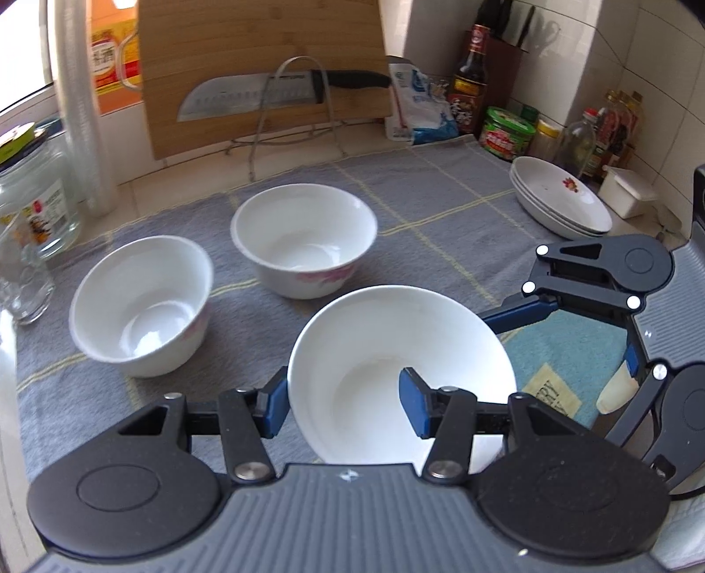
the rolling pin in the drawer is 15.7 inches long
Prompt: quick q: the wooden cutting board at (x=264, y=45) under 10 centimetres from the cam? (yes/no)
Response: no

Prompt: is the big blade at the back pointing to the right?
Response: no, it points to the left.

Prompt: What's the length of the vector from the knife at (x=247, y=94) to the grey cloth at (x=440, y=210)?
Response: roughly 27.5 centimetres

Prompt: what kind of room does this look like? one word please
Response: kitchen

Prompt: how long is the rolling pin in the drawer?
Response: 15.7 inches

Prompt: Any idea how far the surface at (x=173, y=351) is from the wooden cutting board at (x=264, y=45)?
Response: roughly 36.9 centimetres

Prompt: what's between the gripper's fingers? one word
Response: bowl

